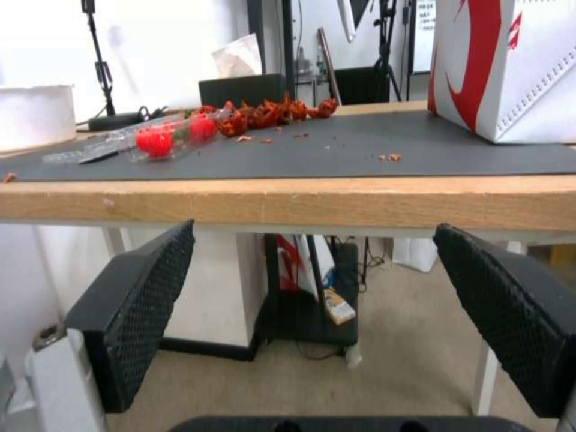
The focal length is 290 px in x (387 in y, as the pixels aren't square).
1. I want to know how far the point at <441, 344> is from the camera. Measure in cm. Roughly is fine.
116 centimetres.
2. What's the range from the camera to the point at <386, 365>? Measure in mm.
1107 millimetres.
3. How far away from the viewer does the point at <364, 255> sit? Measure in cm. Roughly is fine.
172 centimetres.
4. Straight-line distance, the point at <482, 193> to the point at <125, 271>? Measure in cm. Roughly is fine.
21 centimetres.
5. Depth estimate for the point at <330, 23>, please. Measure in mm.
2556 millimetres.
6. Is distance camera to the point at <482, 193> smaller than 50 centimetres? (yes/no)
Yes.
